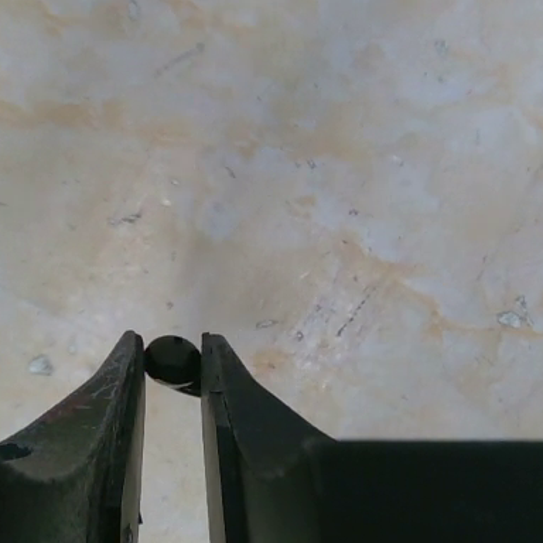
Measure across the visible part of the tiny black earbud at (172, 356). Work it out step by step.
True span: about 1.3 cm
Edge pixels: (172, 335), (172, 386)
Apparent span = 386 - 335 = 51 px
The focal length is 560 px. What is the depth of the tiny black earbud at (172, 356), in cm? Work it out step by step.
Distance = focal length * true span / apparent span = 560 * 1.3 / 51 = 14.3 cm
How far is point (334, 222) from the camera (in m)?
0.19
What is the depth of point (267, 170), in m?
0.19
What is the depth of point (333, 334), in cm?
19.8
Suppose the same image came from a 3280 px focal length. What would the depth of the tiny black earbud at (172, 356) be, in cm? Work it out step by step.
Distance = focal length * true span / apparent span = 3280 * 1.3 / 51 = 83.6 cm
